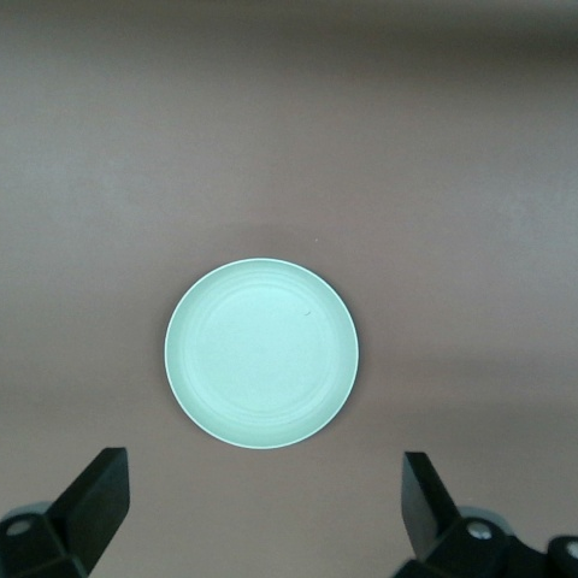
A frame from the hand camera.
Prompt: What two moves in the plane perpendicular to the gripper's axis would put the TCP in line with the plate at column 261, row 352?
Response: Left: 32 millimetres, down: 60 millimetres

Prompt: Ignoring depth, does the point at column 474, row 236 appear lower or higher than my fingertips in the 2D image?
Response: Higher

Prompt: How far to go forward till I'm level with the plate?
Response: 394 millimetres

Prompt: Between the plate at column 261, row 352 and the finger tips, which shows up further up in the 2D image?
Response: The plate at column 261, row 352

